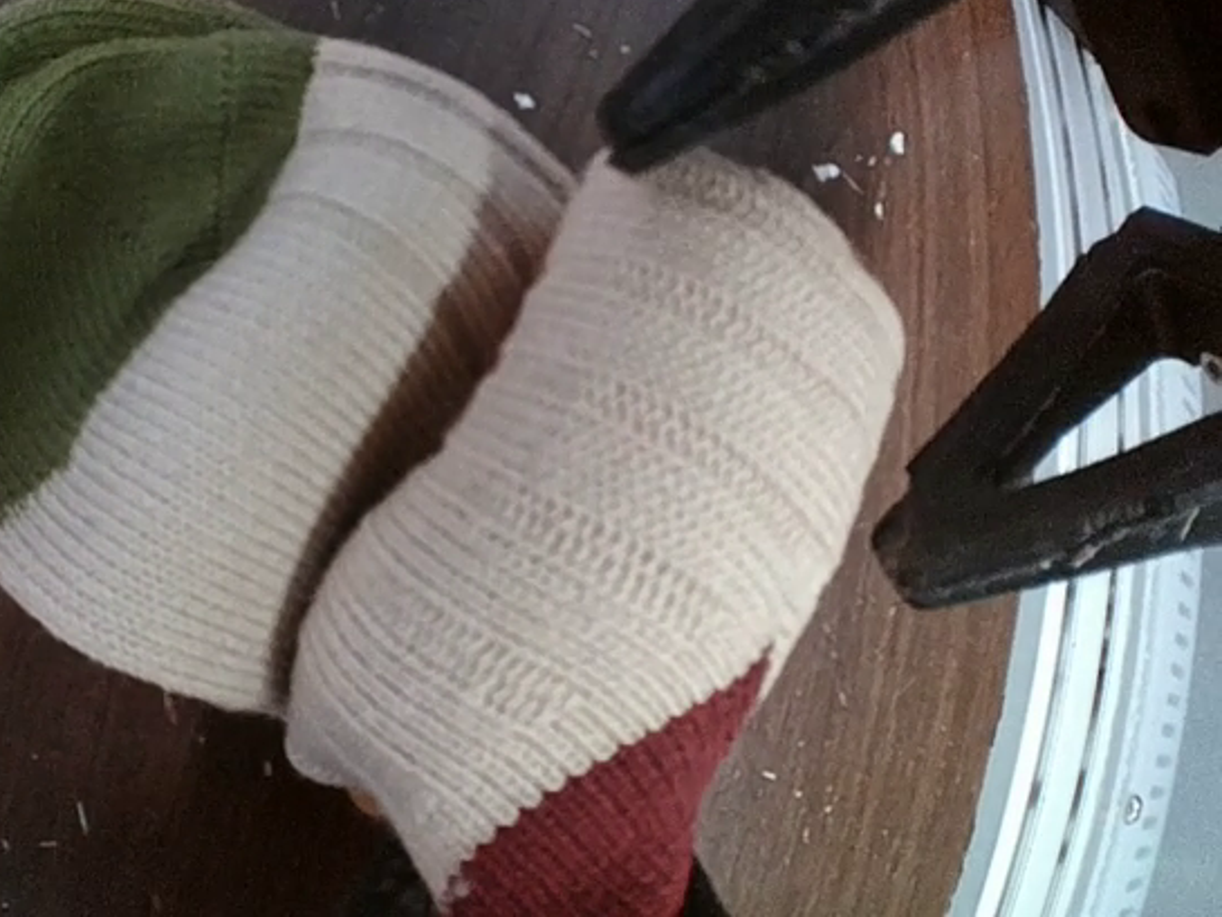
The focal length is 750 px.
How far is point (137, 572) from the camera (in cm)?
6.5
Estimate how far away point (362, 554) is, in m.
0.069
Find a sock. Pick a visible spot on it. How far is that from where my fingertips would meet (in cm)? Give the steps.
Where the fingertips would meet: at (532, 785), depth ≈ 9.3 cm
Sock: at (545, 635), depth ≈ 6.0 cm
Forward = object depth − fingertip depth = 6.0 − 9.3 = -3.3 cm
Right of the fingertips ≈ 0.1 cm
Down from the fingertips ≈ -3.3 cm
Distance = √(forward² + right² + down²) = √((-3.3)² + 0.1² + (-3.3)²) = 4.7 cm
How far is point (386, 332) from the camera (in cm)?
7.7
